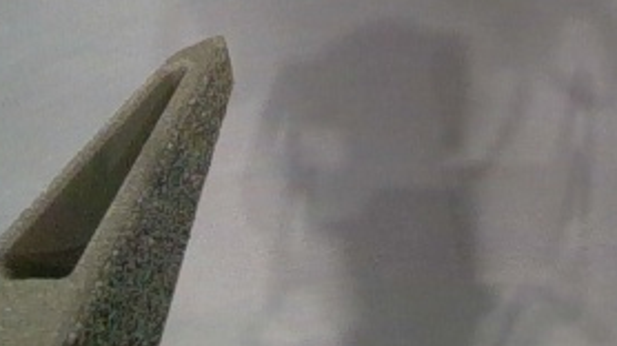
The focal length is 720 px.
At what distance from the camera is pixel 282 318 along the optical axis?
30.6 centimetres

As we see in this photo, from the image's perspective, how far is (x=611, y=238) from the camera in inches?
11.35

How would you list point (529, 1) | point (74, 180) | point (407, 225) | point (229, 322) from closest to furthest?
point (74, 180) → point (529, 1) → point (407, 225) → point (229, 322)

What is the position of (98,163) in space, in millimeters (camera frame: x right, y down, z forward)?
(-26, -2, 99)

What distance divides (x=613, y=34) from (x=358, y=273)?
0.136m

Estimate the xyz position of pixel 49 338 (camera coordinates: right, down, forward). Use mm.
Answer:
(-24, 15, 76)

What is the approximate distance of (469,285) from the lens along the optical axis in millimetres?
300

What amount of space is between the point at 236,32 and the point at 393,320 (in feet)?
0.467

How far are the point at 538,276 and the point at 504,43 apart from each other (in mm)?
111

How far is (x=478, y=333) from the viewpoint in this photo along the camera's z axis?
0.315 metres

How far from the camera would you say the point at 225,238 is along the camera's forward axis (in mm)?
282

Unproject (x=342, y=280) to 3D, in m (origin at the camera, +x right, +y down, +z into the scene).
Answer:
(0.015, 0.042, 0.296)

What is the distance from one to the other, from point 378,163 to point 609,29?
0.314 feet

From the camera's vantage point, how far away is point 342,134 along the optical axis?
0.847 ft

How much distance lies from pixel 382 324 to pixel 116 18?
16.3 cm

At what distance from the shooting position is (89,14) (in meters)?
0.232

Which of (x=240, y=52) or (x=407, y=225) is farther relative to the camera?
(x=407, y=225)

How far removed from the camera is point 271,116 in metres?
0.254

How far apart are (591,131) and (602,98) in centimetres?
1.4

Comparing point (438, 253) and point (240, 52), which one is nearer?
point (240, 52)

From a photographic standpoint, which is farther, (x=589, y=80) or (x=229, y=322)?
(x=229, y=322)

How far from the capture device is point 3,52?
239 millimetres

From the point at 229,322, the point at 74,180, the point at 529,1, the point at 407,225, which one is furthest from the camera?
the point at 229,322
